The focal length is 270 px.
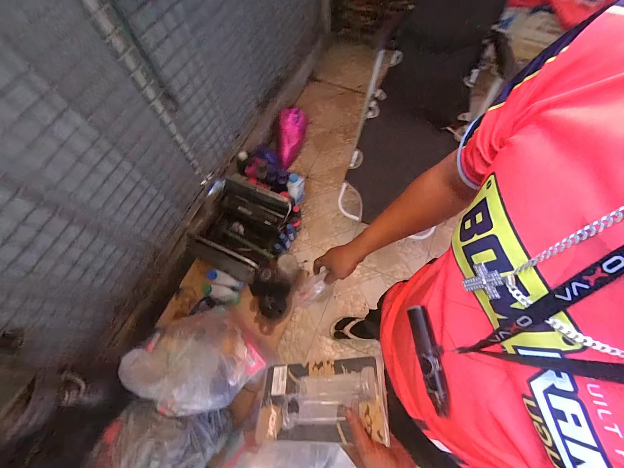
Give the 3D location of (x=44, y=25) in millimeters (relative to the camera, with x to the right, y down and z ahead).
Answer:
(-623, -485, 630)

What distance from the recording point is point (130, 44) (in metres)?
0.828

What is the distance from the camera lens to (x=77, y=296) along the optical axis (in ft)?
3.068

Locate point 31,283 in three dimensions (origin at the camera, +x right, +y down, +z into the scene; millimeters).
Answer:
(-819, 144, 789)

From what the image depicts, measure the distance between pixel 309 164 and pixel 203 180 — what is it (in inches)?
25.74

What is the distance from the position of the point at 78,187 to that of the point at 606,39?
43.05 inches

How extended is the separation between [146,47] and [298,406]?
112.0cm

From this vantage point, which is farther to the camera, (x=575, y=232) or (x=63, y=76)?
(x=63, y=76)

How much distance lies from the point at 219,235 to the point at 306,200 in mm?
551

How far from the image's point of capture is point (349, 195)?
1630 millimetres

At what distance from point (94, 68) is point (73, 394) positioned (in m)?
0.995

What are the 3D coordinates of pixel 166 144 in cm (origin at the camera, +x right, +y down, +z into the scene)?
(-59.9, -36.8, 111.5)

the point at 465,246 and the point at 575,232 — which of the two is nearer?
the point at 575,232

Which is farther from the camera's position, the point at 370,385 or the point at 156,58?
the point at 156,58

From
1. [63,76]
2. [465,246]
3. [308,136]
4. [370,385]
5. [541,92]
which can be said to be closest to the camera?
[541,92]

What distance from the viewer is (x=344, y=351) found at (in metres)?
1.263

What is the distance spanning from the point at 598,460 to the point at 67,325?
4.147 feet

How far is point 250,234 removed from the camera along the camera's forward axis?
134.1 centimetres

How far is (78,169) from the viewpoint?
799 mm

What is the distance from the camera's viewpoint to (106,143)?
2.808 feet

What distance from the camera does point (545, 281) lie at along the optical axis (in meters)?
0.194

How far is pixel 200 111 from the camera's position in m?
1.196

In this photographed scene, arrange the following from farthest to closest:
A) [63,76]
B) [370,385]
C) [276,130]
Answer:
1. [276,130]
2. [63,76]
3. [370,385]
